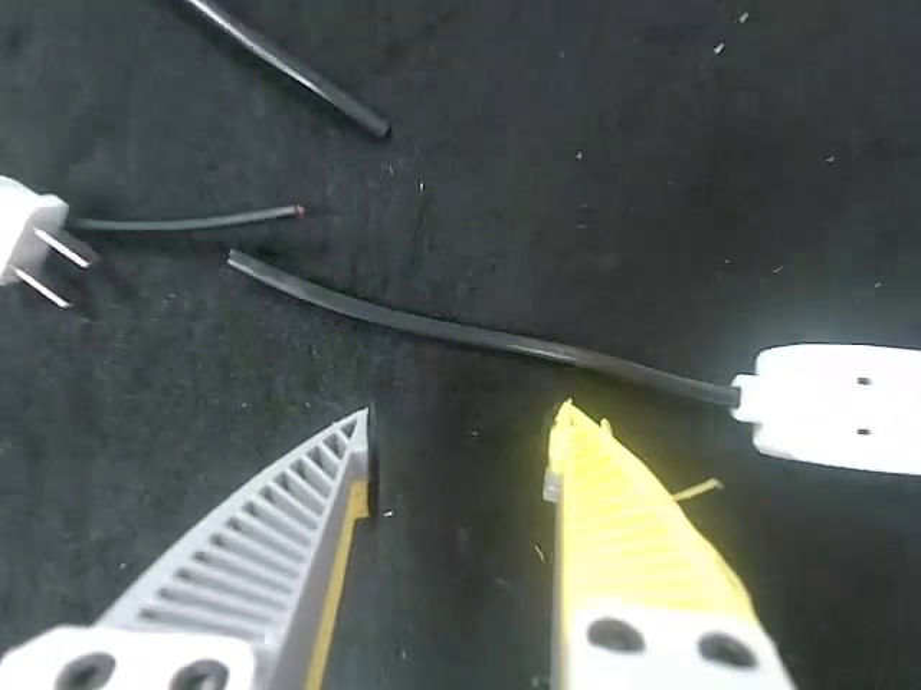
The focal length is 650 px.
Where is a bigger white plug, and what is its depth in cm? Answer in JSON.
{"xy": [33, 216], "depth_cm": 15.3}
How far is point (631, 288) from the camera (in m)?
0.176
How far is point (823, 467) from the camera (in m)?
0.171
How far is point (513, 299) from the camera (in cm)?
17.4
